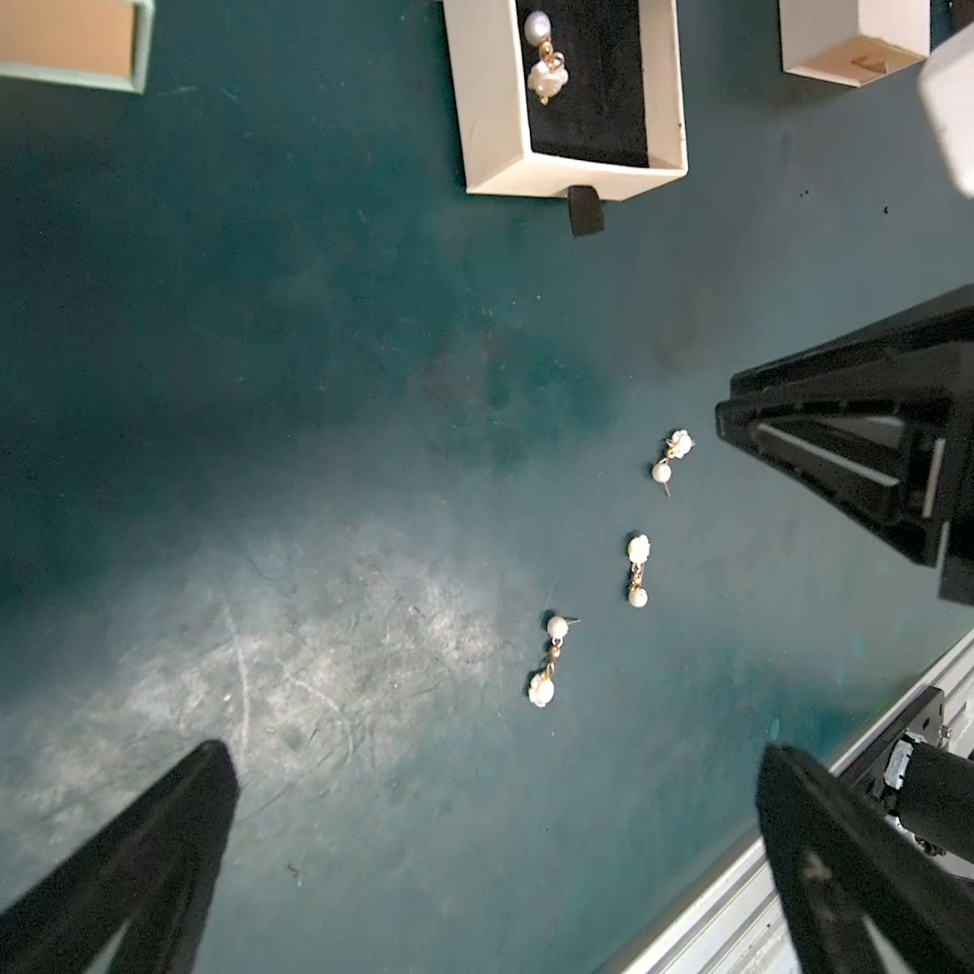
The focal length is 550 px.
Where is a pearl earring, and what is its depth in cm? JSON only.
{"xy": [639, 549], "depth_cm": 23.6}
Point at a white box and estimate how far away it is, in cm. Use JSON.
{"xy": [503, 167], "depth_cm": 15.9}
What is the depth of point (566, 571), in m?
0.214
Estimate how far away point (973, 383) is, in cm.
14.7
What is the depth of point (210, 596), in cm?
14.1
